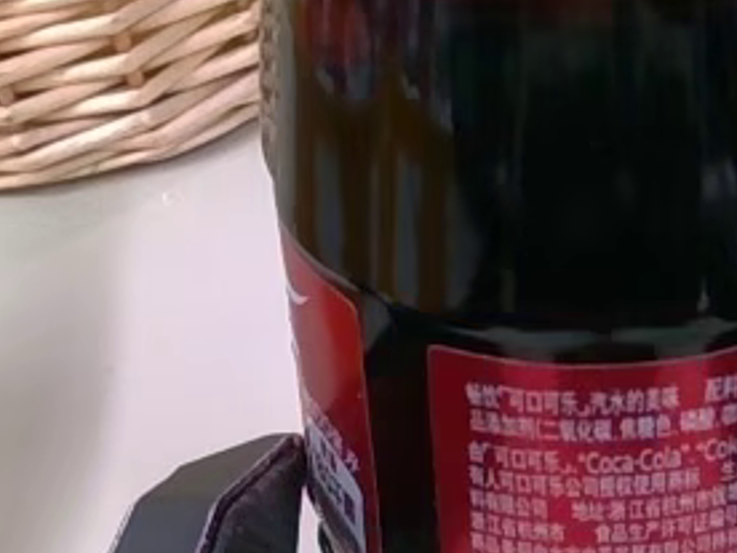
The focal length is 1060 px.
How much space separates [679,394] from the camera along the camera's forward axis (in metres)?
0.06

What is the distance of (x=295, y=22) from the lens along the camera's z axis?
0.235 feet

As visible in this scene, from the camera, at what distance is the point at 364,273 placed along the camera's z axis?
0.07m

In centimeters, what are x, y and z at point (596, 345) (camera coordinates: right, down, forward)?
(1.4, 0.4, 6.2)

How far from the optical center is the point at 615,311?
0.202 ft

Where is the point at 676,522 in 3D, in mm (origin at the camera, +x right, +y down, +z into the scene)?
(20, 16, 67)

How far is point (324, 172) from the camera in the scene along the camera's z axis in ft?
0.23

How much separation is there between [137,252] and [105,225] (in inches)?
0.65

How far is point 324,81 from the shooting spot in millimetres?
69

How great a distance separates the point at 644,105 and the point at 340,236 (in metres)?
0.02

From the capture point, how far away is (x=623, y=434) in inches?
2.53

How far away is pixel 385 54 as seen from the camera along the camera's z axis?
0.215 feet

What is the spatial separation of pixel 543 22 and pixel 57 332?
0.22 metres

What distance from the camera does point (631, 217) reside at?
61 millimetres

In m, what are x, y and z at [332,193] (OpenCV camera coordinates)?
(-0.002, -0.005, 0.069)
